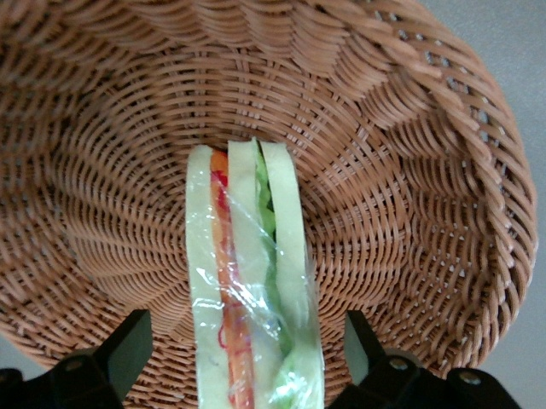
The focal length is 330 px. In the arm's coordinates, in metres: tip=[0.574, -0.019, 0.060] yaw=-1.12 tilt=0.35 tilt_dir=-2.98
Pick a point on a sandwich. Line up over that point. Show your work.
Sandwich: at (252, 282)
Going straight down, the gripper lands at: (250, 314)
Offset right in the picture: about 0.004 m
Offset up in the picture: about 0.034 m
Picture right, in the arm's axes = (cos(yaw), sin(yaw)) = (cos(-1.12), sin(-1.12)) = (0.436, -0.900)
Picture up, in the arm's axes = (-sin(yaw), cos(yaw)) = (0.900, 0.436)
Move = offset right * picture right + offset up * picture up = 0.004 * (0.436, -0.900) + 0.034 * (0.900, 0.436) = (0.032, 0.011) m
New position = tip + move = (0.574, -0.019) + (0.032, 0.011) = (0.606, -0.008) m
Length of the move = sqrt(0.032^2 + 0.011^2) = 0.034 m
Lined up already (within 0.02 m)? 0.034 >= 0.02, so no
